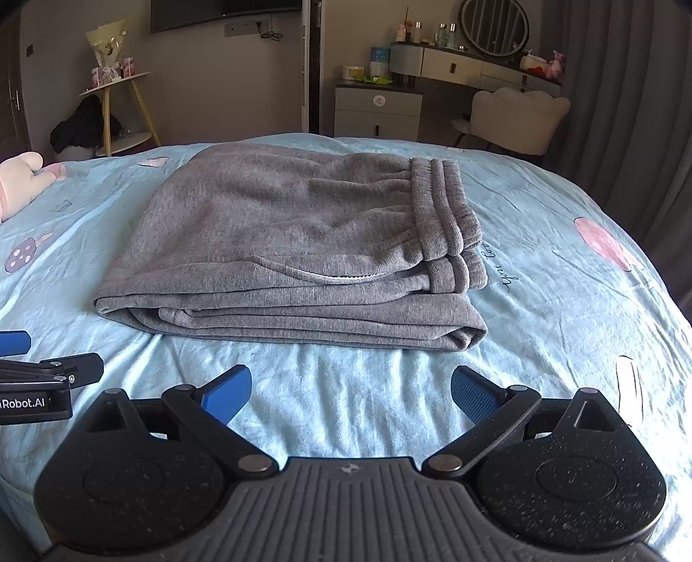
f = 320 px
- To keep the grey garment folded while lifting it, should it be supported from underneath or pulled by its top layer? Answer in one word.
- Underneath
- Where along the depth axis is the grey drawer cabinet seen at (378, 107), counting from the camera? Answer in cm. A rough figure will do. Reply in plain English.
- Maybe 127 cm.
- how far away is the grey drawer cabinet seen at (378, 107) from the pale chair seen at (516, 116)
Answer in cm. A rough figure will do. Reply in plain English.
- It's about 60 cm.
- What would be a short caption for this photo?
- Grey clothing on a light blue bed
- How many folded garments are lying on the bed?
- There is one folded garment on the bed.
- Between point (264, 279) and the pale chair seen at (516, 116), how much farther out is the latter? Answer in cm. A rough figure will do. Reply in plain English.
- The pale chair seen at (516, 116) is 85 cm farther back.
